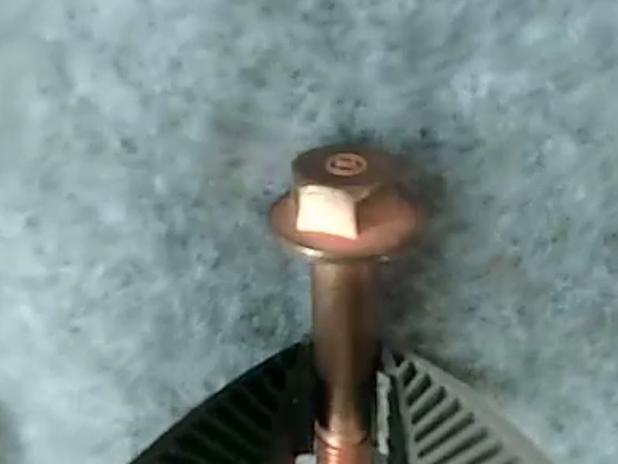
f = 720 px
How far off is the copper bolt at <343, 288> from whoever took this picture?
102 mm
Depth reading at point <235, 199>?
104 mm
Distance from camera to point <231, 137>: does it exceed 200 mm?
nope
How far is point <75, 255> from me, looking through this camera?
109 mm
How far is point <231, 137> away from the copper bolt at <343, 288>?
26 mm
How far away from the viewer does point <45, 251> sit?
109 mm
